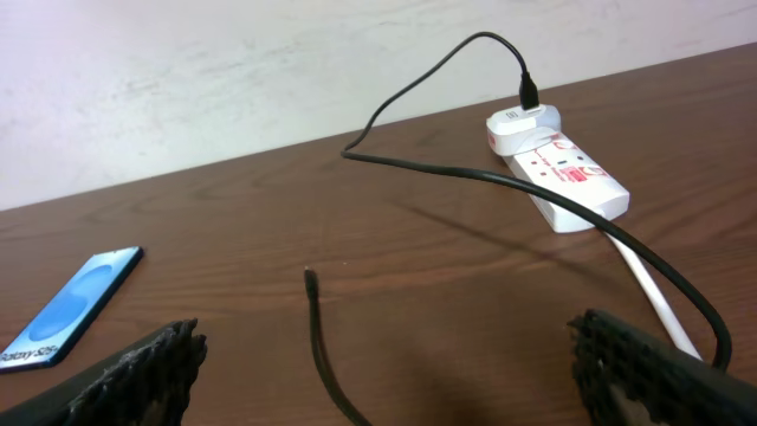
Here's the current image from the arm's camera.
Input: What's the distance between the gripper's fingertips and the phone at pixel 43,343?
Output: 41.6 cm.
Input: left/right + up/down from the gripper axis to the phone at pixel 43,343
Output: Left 31.2 cm, down 19.0 cm.
